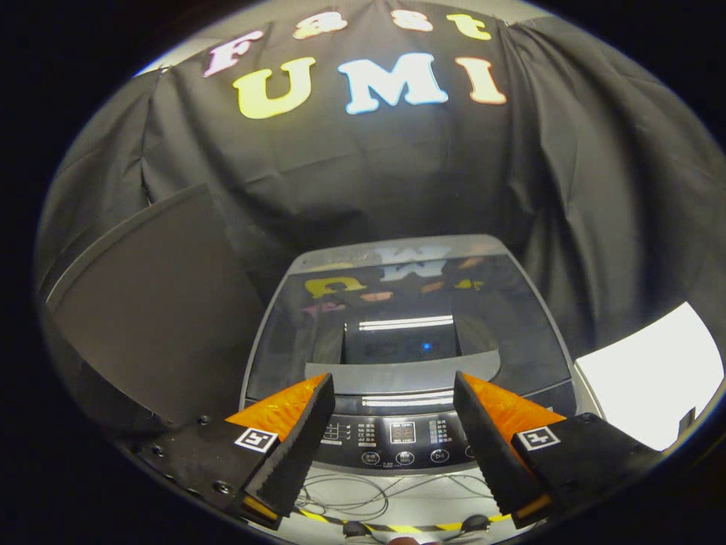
Depth to the spot at (x=574, y=169), please. I need it in inches. Return JSON.
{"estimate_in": 20.7}
Depth estimate for the spot at (x=538, y=287), please. I need it in inches. Return JSON.
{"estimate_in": 32.2}
distance from camera to the spot at (x=552, y=166)? I need it in inches. Return JSON.
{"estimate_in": 22.8}
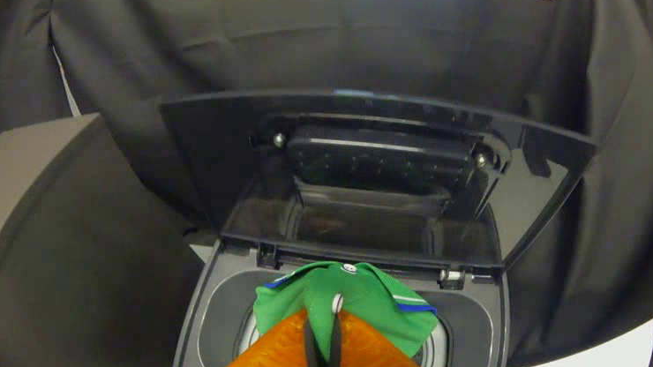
Depth to the grey top-loading washing machine near (x=200, y=318), please. I need it in inches. Return JSON.
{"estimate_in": 10.9}
Depth estimate for the raised lid near (x=377, y=172), please. I need it in inches. Return JSON.
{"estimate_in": 8.9}
distance from camera to the spot at (x=330, y=25)? I need it in inches. Return JSON.
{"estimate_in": 23.5}
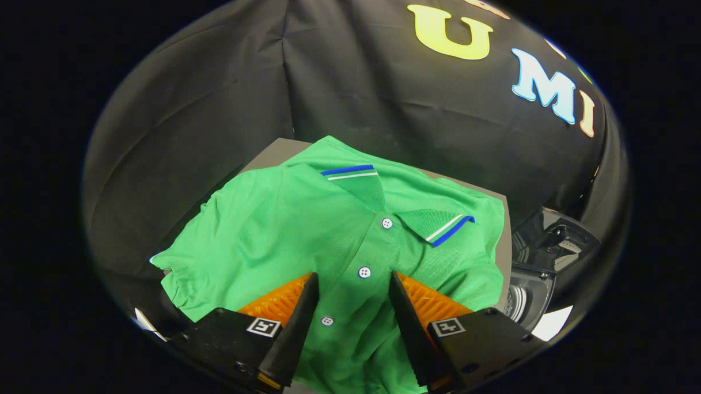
Depth to the spot at (x=252, y=79), please. I need it in inches. Return JSON.
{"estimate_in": 18.4}
Depth estimate for the grey tabletop near (x=273, y=147), please. I need it in inches. Return JSON.
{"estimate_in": 12.1}
distance from camera to the spot at (x=271, y=128)? I need it in inches. Return JSON.
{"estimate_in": 25.8}
